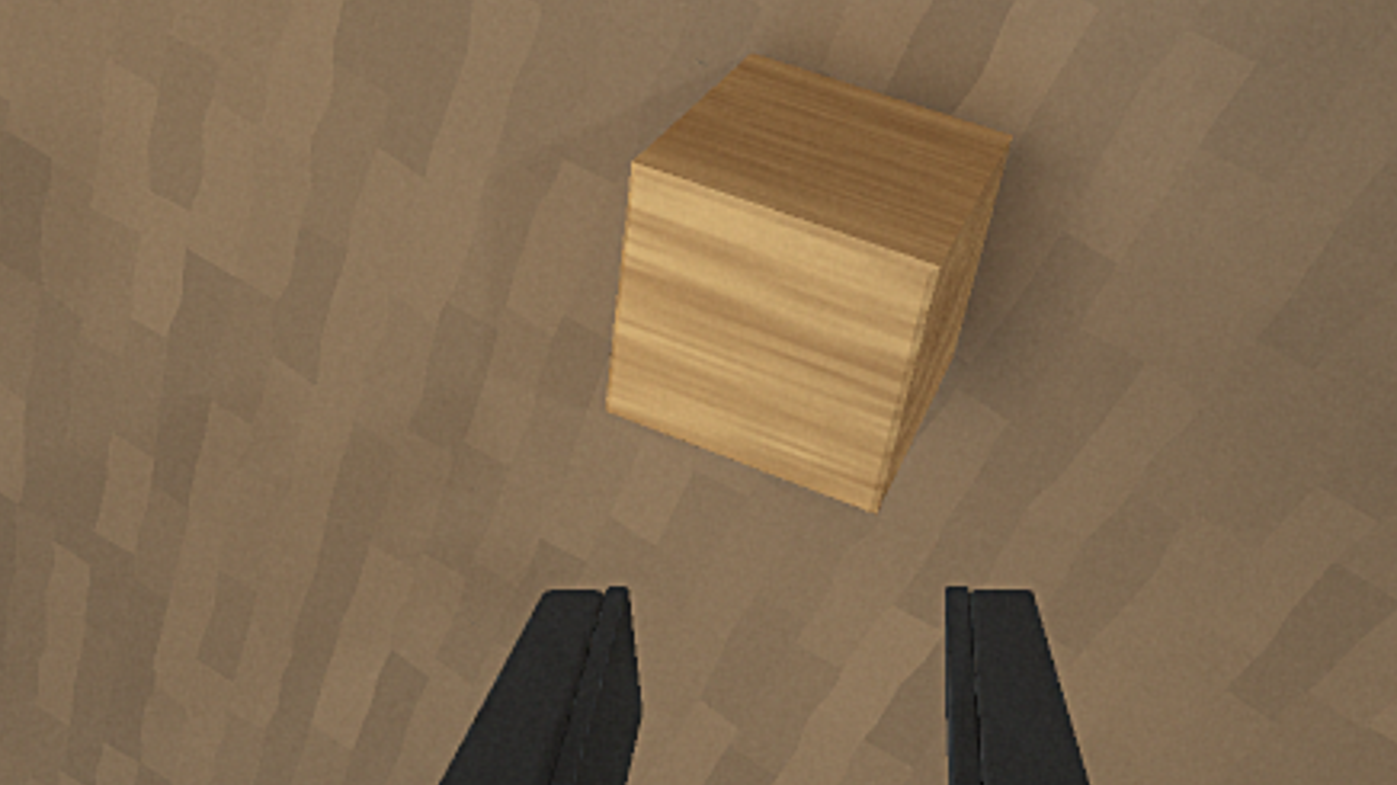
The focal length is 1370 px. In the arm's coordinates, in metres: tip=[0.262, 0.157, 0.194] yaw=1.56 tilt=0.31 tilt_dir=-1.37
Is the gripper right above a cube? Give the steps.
Cube: at (799, 273)
Where the gripper would land: (1049, 135)
Gap right in the picture ≈ -0.024 m
Gap up in the picture ≈ -0.003 m
Picture right, in the arm's axes = (cos(yaw), sin(yaw)) = (cos(1.56), sin(1.56)) = (0.011, 1.000)
Picture up, in the arm's axes = (-sin(yaw), cos(yaw)) = (-1.000, 0.011)
Move = gap right × picture right + gap up × picture up = -0.024 × (0.011, 1.000) + (-0.003) × (-1.000, 0.011) = (0.003, -0.024) m
Target = tip + move = (0.262, 0.157) + (0.003, -0.024) = (0.265, 0.133) m
Length of the move = √(0.003² + (-0.024)²) = 0.024 m
Lined up (within 0.02 m)? 0.024 ≥ 0.02, so no
